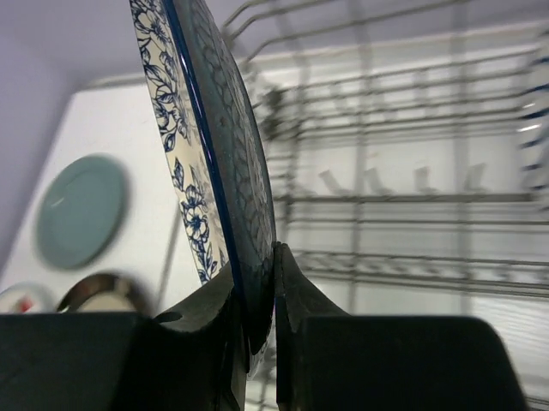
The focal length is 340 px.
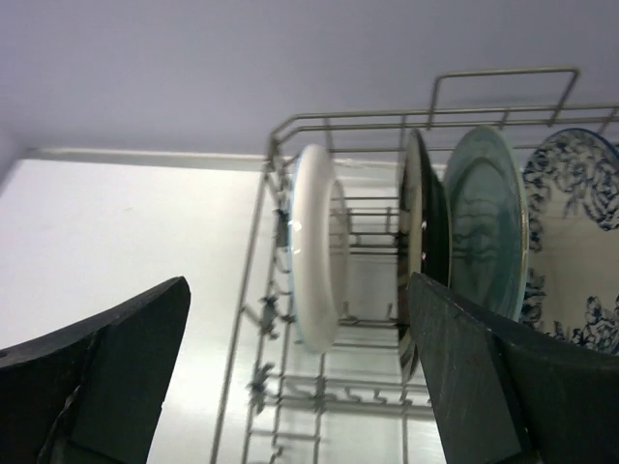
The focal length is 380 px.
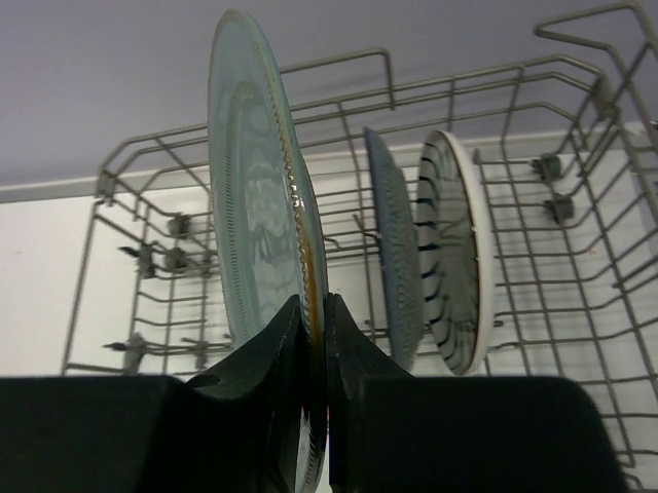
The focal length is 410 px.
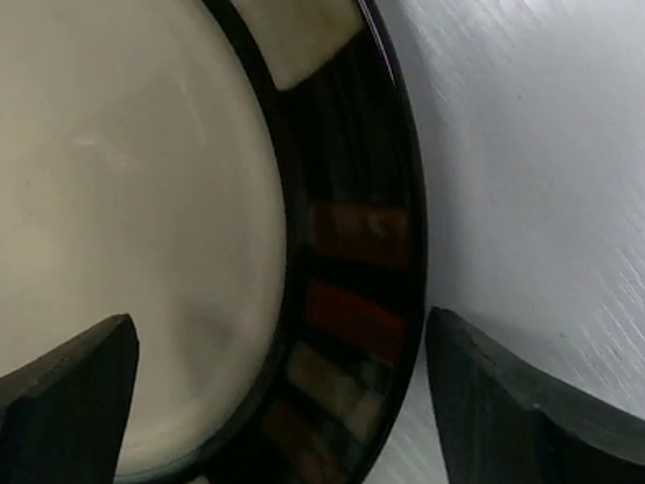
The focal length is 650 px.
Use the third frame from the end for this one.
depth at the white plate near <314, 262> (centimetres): 31.3
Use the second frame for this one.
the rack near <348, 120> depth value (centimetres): 47.2
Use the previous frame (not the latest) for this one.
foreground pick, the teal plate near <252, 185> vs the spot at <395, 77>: teal plate near <252, 185>
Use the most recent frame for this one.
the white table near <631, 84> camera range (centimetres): 12.1
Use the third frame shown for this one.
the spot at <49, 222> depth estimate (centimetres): 61.2
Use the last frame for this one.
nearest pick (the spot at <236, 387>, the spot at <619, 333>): spot at <619, 333>
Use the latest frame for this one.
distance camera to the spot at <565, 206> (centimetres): 13.1
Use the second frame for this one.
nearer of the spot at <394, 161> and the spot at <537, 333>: spot at <537, 333>
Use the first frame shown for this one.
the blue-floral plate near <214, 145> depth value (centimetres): 8.8
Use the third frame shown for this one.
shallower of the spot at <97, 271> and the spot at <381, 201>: spot at <381, 201>
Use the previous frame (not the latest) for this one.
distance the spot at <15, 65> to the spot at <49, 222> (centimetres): 27.2
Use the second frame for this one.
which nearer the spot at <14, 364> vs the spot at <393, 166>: spot at <14, 364>
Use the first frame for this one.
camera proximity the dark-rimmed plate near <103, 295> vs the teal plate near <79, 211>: dark-rimmed plate
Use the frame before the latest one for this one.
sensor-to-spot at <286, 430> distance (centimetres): 9.2
